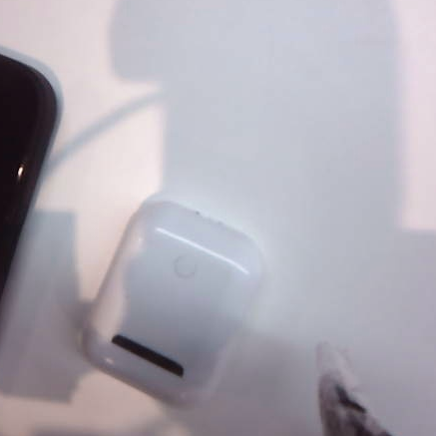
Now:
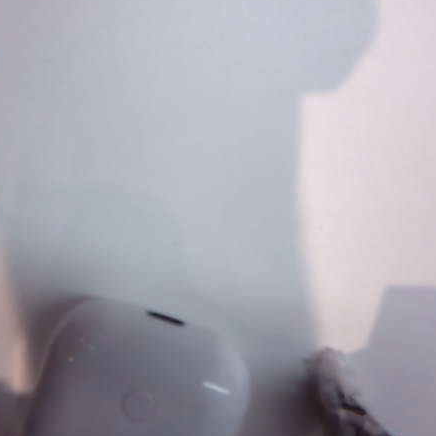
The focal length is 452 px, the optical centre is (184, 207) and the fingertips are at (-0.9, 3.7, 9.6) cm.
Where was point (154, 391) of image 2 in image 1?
[196, 259]
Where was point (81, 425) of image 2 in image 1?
[142, 278]
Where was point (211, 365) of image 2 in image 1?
[237, 251]
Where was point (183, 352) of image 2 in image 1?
[219, 238]
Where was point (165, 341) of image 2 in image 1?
[207, 229]
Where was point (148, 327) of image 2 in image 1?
[196, 219]
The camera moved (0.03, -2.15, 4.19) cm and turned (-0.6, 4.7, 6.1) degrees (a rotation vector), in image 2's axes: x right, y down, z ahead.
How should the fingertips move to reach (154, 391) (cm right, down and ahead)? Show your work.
Same point in image 1: (196, 259)
Lens distortion: small
With the camera's turn undone = (196, 259) rotated by (0.6, -4.7, -6.1) degrees = (164, 255)
Disparity in y = 255 - 391 = -136 px
Pixels from centre = 255 - 207 = 48 px
Depth = (focal length × move down - pixels from centre × move ahead) / disparity = (452 × (-2.15) - 48 × 4.19) / (-136) = (-971.8 - 201.12) / (-136) = -1172.92 / (-136) = 8.6 cm
Right of the camera = (x - centre x) × depth / focal length = (154 - 184) × 8.6 / 452 = -0.6 cm
Down from the camera = (y - centre y) × depth / focal length = (391 - 207) × 8.6 / 452 = 3.5 cm
From the fingertips = (right, down, depth) - fingertips = (-0.6, 3.5, 8.6) - (-0.9, 3.7, 9.6) = (0.3, -0.2, -1.0) cm
Between the fingers? yes
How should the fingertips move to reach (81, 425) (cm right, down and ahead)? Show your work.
Same point in image 1: (142, 278)
Lens distortion: small
With the camera's turn undone = (142, 278) rotated by (0.6, -4.7, -6.1) degrees = (112, 280)
Disparity in y = 280 - 425 = -145 px
Pixels from centre = 280 - 207 = 73 px
Depth = (focal length × move down - pixels from centre × move ahead) / disparity = (452 × (-2.15) - 73 × 4.19) / (-145) = (-971.8 - 305.87) / (-145) = -1277.67 / (-145) = 8.8 cm
Right of the camera = (x - centre x) × depth / focal length = (81 - 184) × 8.8 / 452 = -2.0 cm
Down from the camera = (y - centre y) × depth / focal length = (425 - 207) × 8.8 / 452 = 4.2 cm
From the fingertips = (right, down, depth) - fingertips = (-2.0, 4.2, 8.8) - (-0.9, 3.7, 9.6) = (-1.1, 0.5, -0.8) cm
Between the fingers? yes
